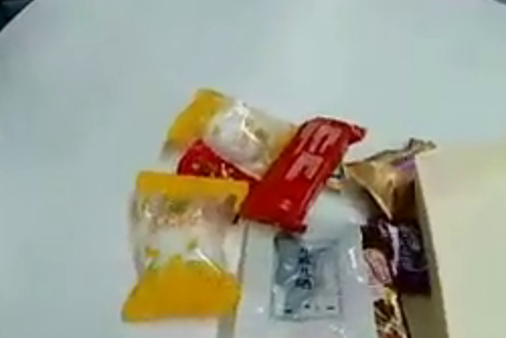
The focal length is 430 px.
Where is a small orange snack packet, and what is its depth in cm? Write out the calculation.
Location: (181, 213)
Opposite edges: (134, 246), (225, 254)
Apparent size = sqrt((225 - 134)^2 + (254 - 246)^2) = 91 px
Physical size: about 4.0 cm
Distance from the camera = focal length * physical size / apparent size = 430 * 4.0 / 91 = 18.9 cm
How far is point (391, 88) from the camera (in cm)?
31.7
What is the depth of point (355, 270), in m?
0.18
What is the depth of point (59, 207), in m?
0.20
